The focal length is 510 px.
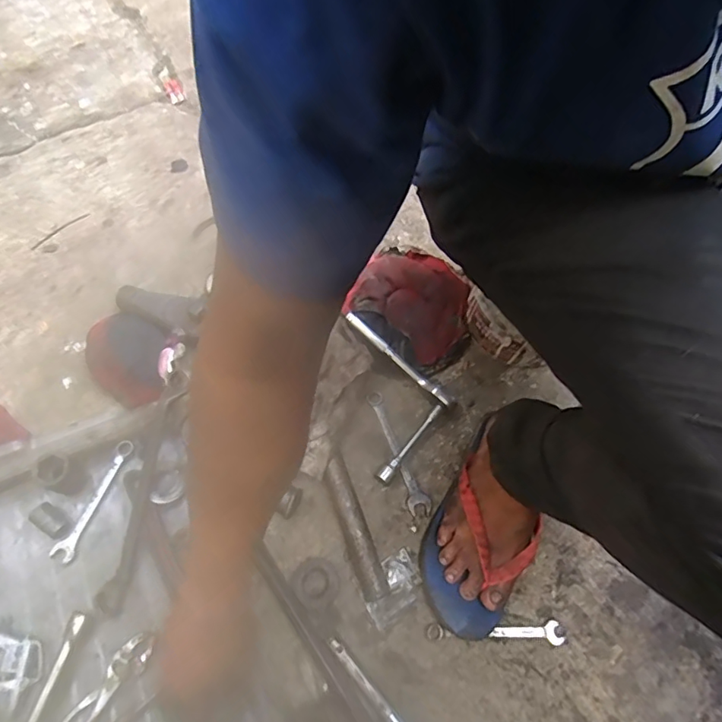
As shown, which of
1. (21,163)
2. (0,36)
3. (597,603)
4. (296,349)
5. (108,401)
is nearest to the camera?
(296,349)

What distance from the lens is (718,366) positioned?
0.800 ft

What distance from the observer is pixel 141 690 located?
0.527 m

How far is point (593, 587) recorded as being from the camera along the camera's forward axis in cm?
59.3

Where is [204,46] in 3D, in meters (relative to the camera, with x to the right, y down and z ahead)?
(-0.062, -0.124, 0.202)

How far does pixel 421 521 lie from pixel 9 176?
828mm

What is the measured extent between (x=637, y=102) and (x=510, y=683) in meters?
0.564

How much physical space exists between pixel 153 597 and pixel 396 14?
0.609 m

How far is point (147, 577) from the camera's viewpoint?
575 millimetres

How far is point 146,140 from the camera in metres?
0.870

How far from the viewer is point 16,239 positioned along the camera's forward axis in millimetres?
768

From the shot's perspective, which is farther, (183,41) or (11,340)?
(183,41)

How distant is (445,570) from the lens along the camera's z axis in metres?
0.574

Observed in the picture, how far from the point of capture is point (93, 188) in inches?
32.32

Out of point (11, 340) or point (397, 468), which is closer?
point (397, 468)

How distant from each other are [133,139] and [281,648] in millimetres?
817

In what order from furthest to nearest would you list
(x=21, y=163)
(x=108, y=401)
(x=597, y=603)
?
(x=21, y=163) → (x=108, y=401) → (x=597, y=603)

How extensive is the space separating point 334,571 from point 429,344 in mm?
319

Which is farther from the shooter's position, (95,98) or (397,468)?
(95,98)

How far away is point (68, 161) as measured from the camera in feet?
2.748

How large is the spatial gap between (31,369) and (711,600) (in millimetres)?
755

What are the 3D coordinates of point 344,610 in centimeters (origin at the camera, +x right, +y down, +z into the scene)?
(-1.8, 28.0, 57.3)

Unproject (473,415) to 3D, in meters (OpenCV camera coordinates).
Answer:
(0.151, 0.073, 0.684)
